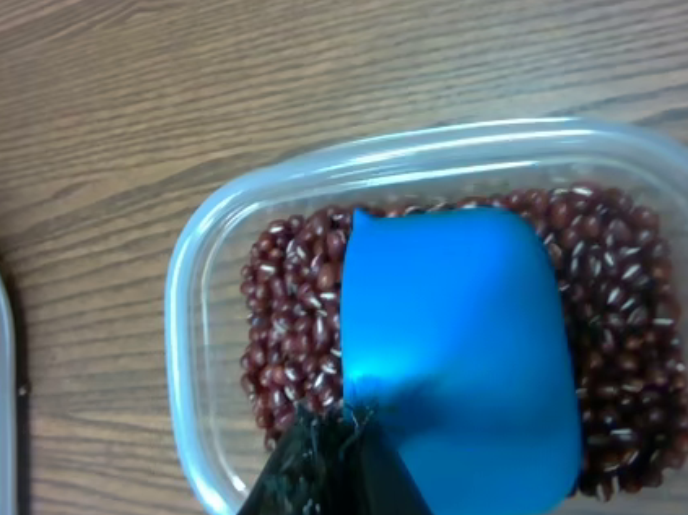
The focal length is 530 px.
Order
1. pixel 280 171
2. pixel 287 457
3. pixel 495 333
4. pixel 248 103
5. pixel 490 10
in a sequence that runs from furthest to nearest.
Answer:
pixel 248 103
pixel 490 10
pixel 280 171
pixel 495 333
pixel 287 457

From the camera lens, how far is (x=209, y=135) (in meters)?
0.246

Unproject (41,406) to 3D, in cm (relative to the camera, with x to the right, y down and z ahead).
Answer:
(-16.0, 7.9, 28.0)

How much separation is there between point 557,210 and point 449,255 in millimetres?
51

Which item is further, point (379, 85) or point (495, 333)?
point (379, 85)

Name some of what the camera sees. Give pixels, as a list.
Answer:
- beans (290, 324)

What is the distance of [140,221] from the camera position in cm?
25.9

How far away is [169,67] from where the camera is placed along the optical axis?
0.254 metres

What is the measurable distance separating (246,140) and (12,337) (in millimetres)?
164

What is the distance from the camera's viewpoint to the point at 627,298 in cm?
14.8

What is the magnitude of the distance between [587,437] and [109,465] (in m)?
0.224

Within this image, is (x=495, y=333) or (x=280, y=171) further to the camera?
(x=280, y=171)

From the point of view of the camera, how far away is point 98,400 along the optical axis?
266 mm

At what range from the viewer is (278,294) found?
170mm

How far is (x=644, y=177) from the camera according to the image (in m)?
0.128

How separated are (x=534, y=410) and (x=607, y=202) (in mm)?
69

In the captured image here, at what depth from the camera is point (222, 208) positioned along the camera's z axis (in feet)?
0.517

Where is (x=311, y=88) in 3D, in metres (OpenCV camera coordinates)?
(-0.014, -0.073, 0.227)
